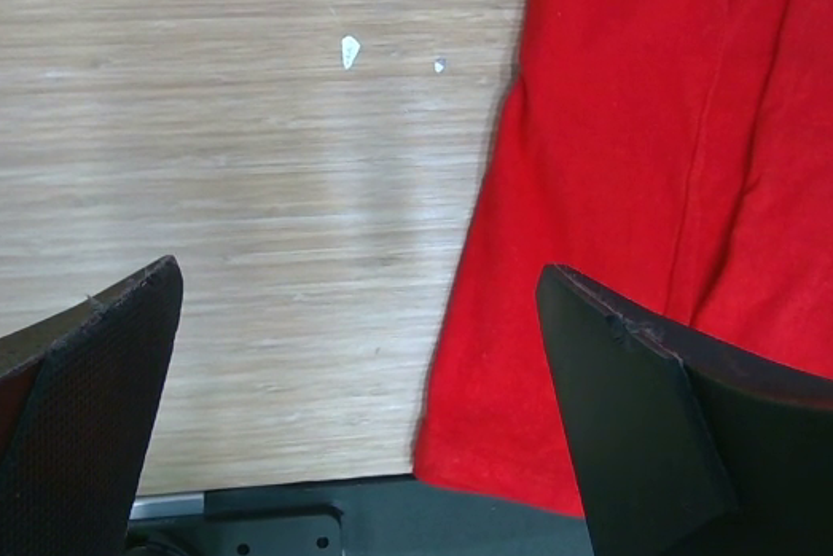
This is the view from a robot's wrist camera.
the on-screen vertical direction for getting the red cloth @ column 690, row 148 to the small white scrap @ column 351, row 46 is up
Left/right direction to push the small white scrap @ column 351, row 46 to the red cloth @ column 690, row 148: right.
